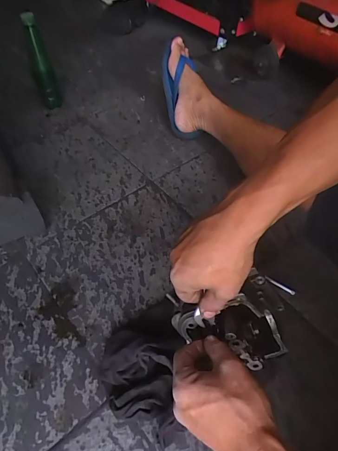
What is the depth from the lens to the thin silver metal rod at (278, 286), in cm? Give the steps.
Opposite edges: (265, 277), (295, 294)
True size across the view ≈ 6.0 cm
Size in pixels = sqrt((295 - 265)^2 + (294 - 277)^2) = 34 px
Focal length ≈ 320 px
Distance = focal length * true size / size in pixels = 320 * 6.0 / 34 = 56.5 cm
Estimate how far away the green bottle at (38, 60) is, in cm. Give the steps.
Opposite edges: (22, 13), (55, 108)
True size across the view ≈ 26.0 cm
Size in pixels = sqrt((55 - 22)^2 + (108 - 13)^2) = 101 px
Distance = focal length * true size / size in pixels = 320 * 26.0 / 101 = 82.4 cm
